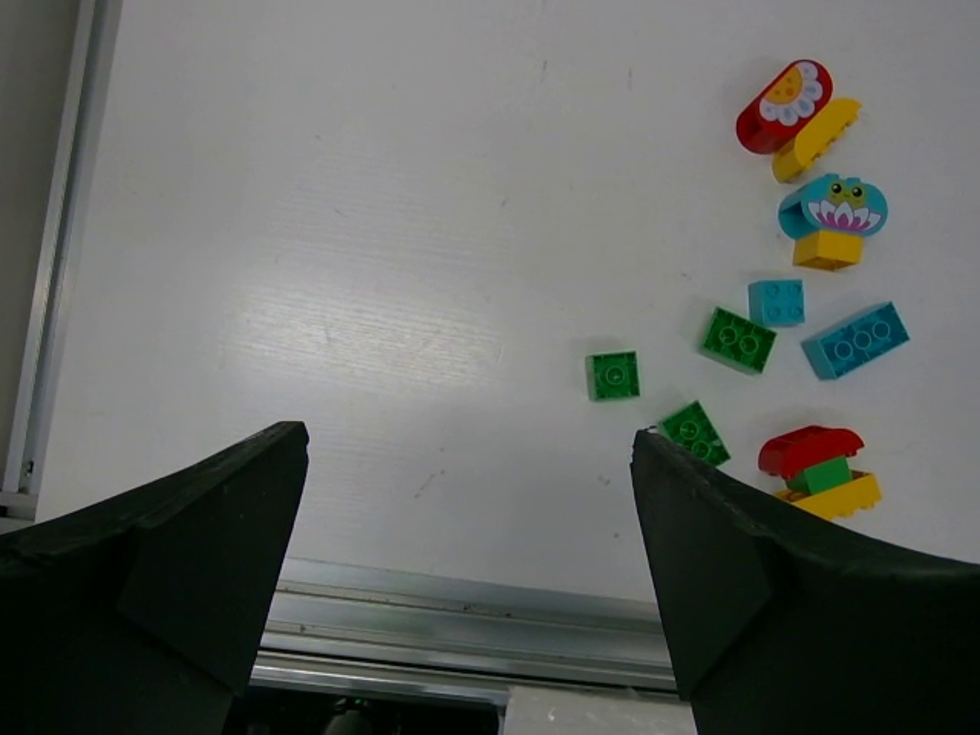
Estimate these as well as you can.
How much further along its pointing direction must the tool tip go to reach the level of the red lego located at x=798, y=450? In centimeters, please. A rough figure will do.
14 centimeters

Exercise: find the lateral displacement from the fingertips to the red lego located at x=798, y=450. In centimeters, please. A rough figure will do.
right: 22 centimeters

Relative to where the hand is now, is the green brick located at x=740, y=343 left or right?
right

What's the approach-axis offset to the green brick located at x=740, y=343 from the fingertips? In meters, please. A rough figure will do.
0.20 meters

